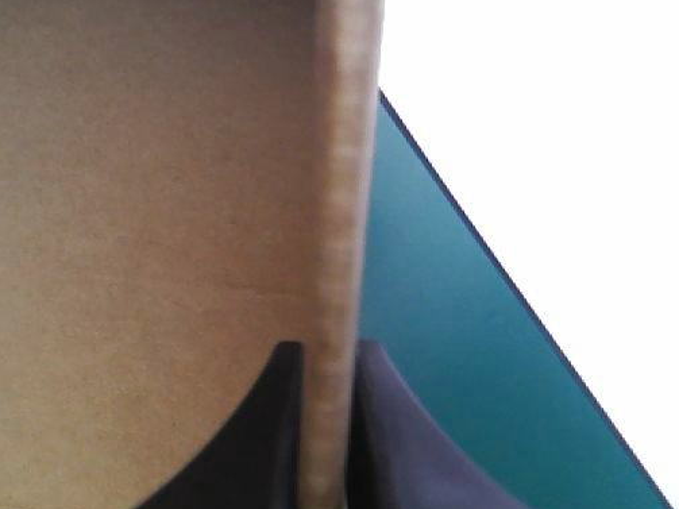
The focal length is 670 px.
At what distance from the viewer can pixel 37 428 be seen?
0.617 ft

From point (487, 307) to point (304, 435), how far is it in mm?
173

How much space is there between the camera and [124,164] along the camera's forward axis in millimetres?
164

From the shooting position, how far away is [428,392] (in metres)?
0.26

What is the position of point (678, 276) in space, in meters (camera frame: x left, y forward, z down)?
(-0.128, 0.260, 0.008)

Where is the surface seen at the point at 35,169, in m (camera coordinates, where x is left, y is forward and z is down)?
(0.076, 0.165, -0.021)

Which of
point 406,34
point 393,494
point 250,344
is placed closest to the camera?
point 393,494

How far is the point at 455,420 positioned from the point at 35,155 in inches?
6.97

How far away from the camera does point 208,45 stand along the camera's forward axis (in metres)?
0.15

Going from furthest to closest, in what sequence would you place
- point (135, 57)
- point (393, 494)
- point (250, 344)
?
point (250, 344)
point (135, 57)
point (393, 494)

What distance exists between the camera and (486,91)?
0.24m

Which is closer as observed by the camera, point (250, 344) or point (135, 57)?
point (135, 57)

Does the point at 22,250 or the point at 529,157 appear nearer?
the point at 22,250

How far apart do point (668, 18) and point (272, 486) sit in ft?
0.78

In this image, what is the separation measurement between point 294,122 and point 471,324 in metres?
0.13

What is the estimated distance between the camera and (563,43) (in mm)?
241

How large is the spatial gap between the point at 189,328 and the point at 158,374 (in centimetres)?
1.6

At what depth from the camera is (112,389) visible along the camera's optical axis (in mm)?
183

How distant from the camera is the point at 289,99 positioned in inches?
6.25

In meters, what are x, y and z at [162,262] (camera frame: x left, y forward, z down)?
(0.046, 0.172, 0.002)

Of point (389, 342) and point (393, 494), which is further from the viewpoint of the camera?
point (389, 342)

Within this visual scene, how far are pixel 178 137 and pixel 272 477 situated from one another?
0.344ft

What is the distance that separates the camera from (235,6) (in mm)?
152
